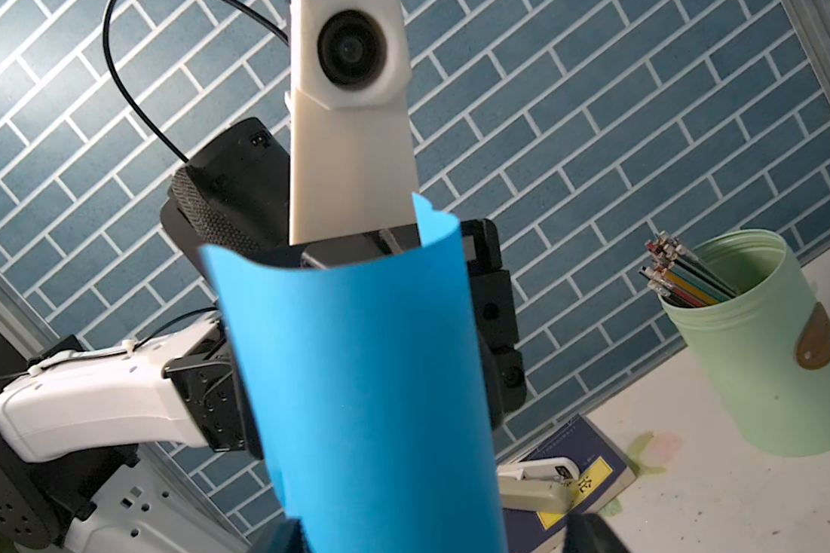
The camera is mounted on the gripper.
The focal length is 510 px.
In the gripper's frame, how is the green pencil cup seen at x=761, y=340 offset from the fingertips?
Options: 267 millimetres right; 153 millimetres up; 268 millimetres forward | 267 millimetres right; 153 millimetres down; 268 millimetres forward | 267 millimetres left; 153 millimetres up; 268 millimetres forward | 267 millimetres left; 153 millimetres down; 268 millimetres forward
267 millimetres right; 153 millimetres down; 268 millimetres forward
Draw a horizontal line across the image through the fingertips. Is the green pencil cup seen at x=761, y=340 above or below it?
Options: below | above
above
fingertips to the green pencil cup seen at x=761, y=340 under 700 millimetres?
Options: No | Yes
Yes
